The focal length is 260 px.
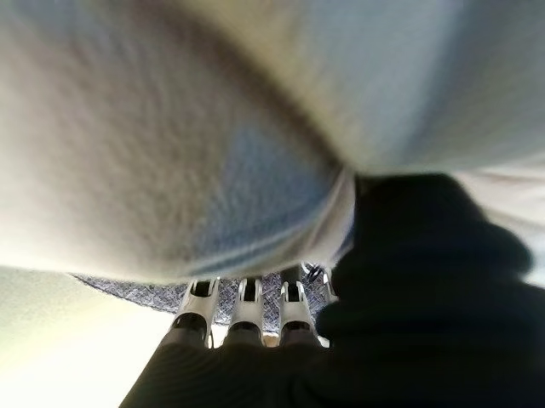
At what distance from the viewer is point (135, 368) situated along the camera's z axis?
0.700 meters
